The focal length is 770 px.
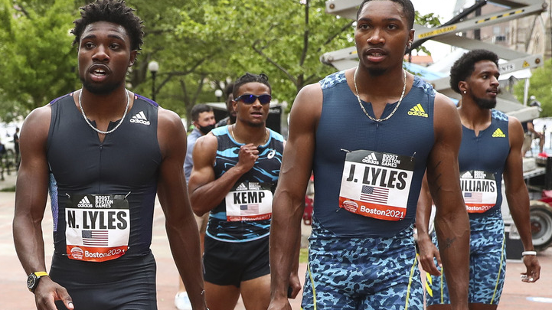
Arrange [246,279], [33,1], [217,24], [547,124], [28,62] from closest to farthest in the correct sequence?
[246,279], [217,24], [28,62], [33,1], [547,124]

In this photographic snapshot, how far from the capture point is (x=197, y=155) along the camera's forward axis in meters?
5.62

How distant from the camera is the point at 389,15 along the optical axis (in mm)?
3313

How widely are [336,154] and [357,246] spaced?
0.41m

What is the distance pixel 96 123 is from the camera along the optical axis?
141 inches

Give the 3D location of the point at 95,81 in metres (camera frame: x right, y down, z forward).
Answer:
(-0.82, -0.33, 3.50)

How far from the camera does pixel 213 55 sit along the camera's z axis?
2852 centimetres

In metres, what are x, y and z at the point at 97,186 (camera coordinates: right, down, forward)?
(-0.81, 0.14, 3.50)

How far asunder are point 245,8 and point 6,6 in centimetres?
1071

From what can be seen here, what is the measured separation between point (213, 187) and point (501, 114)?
2.17 m

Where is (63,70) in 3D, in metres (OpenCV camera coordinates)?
(-6.38, -2.53, 23.11)

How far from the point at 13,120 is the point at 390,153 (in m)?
66.5

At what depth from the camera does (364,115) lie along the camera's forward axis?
3.39 m

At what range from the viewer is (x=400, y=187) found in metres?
3.38

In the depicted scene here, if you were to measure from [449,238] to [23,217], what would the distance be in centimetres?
193

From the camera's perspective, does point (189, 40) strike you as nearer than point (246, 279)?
No

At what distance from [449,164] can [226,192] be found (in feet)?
7.29

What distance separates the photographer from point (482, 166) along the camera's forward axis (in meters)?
5.49

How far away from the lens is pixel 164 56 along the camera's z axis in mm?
29925

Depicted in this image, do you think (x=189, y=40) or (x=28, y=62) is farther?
(x=189, y=40)

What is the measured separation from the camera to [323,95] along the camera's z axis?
3.44 meters

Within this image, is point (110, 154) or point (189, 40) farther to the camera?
point (189, 40)

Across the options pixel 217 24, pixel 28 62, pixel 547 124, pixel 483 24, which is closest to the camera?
pixel 483 24
